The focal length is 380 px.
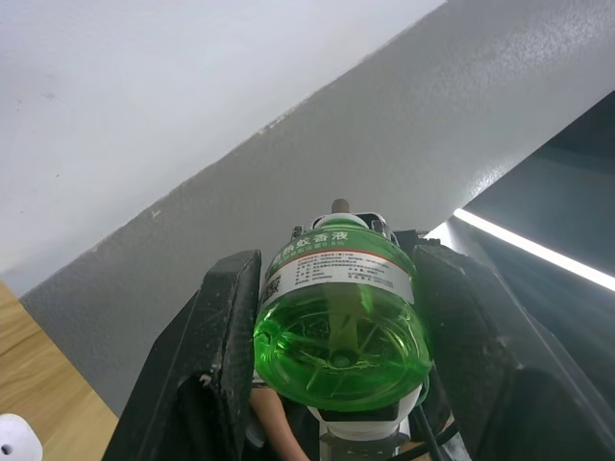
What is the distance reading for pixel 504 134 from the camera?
784mm

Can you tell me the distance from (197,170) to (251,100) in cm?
16.9

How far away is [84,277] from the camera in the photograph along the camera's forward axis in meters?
0.682

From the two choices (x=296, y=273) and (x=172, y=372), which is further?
(x=296, y=273)

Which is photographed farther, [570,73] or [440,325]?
[570,73]

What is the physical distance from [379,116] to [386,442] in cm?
58.9

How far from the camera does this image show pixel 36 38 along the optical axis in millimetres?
196

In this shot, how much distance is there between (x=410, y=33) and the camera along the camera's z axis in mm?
657

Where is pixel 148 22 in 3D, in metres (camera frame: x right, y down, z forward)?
(-0.100, -0.132, 0.246)

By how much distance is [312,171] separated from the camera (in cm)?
70.7

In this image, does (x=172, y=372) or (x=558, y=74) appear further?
(x=558, y=74)

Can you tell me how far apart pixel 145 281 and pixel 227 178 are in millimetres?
248

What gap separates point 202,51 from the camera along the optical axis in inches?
12.95

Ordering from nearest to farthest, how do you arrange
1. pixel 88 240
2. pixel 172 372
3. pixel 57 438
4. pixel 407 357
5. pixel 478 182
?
pixel 172 372, pixel 407 357, pixel 57 438, pixel 88 240, pixel 478 182

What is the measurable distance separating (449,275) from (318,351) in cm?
3.3

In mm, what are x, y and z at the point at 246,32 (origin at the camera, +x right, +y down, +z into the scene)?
(-54, -182, 356)

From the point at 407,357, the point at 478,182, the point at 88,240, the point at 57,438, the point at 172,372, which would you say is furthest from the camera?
the point at 478,182

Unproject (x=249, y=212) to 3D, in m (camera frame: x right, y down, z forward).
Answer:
(-0.101, -0.025, 0.707)

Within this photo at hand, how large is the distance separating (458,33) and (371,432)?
2.303ft

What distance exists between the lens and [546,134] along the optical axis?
31.99 inches

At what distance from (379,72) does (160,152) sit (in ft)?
1.325

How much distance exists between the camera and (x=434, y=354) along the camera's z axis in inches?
3.28

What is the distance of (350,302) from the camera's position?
3.12 inches
